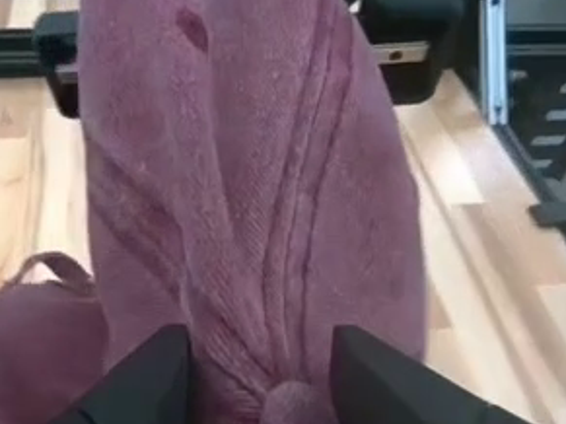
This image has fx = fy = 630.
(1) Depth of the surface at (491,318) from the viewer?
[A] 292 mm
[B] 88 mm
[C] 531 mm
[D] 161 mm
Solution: [C]
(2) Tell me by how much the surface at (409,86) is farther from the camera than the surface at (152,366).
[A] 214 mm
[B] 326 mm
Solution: [A]
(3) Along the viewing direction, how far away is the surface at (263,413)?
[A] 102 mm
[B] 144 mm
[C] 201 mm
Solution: [A]
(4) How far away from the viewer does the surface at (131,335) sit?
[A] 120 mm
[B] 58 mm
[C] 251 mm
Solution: [A]
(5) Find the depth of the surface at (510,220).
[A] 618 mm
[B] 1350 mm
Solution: [A]
